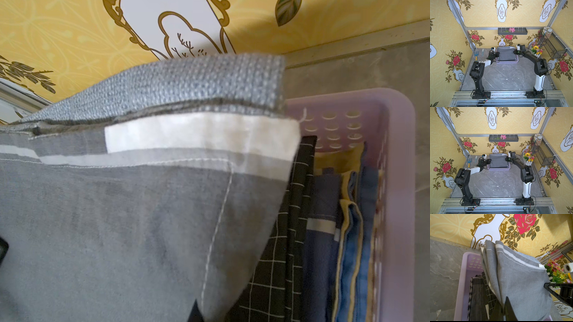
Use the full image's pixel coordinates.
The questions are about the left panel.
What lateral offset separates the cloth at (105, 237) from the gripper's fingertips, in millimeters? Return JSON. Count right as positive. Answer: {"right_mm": -59}
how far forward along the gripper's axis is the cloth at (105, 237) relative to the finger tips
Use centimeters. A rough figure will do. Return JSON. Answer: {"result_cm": 4}
